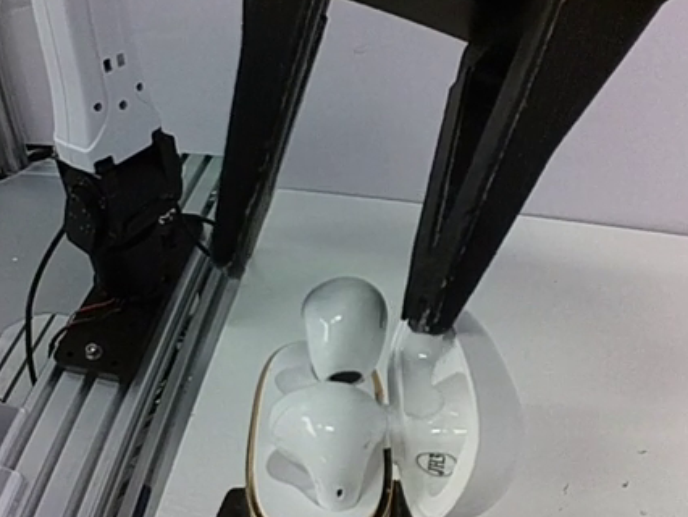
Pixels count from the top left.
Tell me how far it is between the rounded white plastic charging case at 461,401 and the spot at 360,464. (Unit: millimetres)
~17 mm
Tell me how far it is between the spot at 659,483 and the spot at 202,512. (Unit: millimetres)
~326 mm
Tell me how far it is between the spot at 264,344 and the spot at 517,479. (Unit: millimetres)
~221 mm
